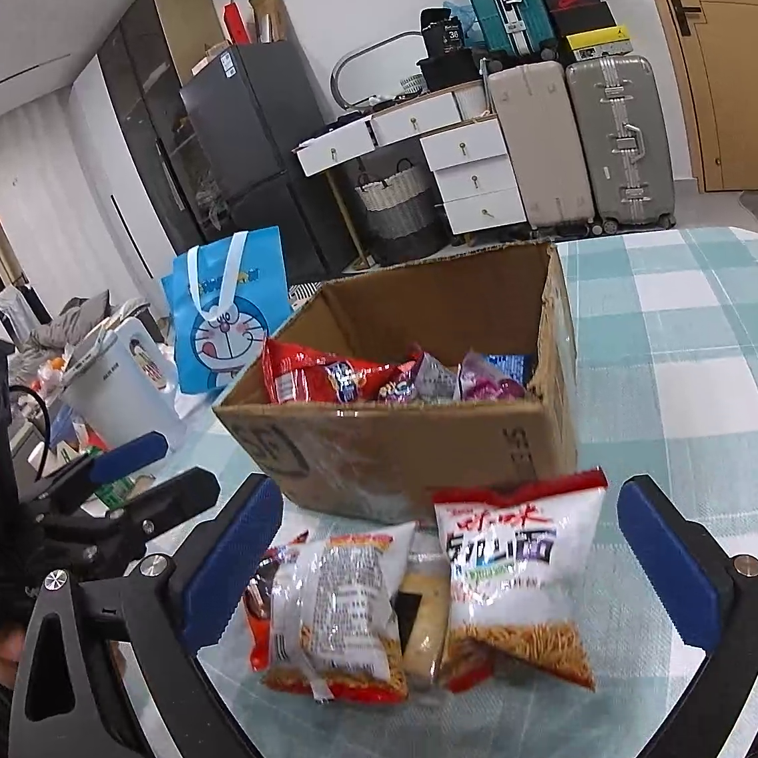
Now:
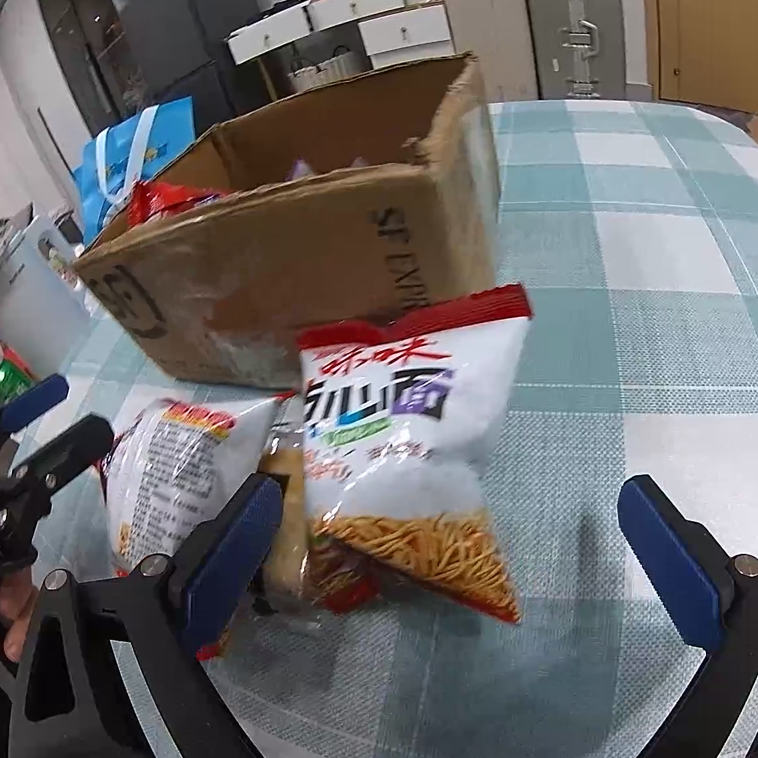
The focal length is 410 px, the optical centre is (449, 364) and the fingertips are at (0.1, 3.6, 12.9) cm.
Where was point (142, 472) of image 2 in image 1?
[317, 582]
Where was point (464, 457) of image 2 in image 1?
[563, 585]
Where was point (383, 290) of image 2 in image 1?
[504, 472]
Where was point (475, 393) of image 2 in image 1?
[571, 544]
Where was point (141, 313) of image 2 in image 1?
[283, 459]
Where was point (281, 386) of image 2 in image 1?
[404, 522]
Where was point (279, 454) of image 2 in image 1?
[411, 579]
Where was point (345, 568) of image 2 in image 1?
[473, 657]
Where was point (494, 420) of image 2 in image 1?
[583, 560]
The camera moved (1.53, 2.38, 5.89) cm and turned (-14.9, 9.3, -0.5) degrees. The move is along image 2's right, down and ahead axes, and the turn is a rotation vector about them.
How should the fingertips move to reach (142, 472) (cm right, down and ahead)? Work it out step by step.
Same point in image 1: (317, 582)
Lens distortion: too large to triangulate
Depth by eye: about 11.0 cm
Right of the camera: about -10.8 cm
Down from the camera: about 3.8 cm
From the fingertips = (right, down, depth) - fingertips = (-10.8, 3.8, 11.0) - (0.1, 3.6, 12.9) = (-10.9, 0.2, -1.9) cm
If I closed now, would that point be between the fingertips? no
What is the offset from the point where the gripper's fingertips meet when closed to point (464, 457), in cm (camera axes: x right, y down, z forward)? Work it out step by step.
Same point in image 1: (563, 585)
Lens distortion: too large to triangulate
Depth by eye: about 10.5 cm
Right of the camera = (x - centre x) * depth / focal length = (464 - 449) * 10.5 / 410 = 0.4 cm
Down from the camera = (y - centre y) * depth / focal length = (457 - 364) * 10.5 / 410 = 2.4 cm
From the fingertips = (right, down, depth) - fingertips = (0.4, 2.4, 10.5) - (0.1, 3.6, 12.9) = (0.3, -1.2, -2.4) cm
If I closed now, would that point be between the fingertips? maybe
